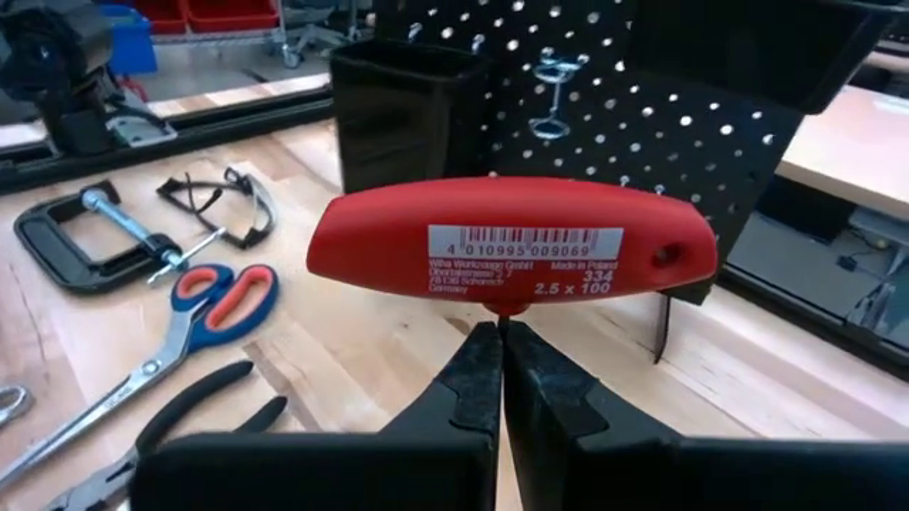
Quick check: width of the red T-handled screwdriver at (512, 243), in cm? Approx. 2.7 cm
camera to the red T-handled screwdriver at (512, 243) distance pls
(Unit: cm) Approx. 8.2 cm
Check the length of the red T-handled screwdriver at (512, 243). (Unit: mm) Approx. 77 mm
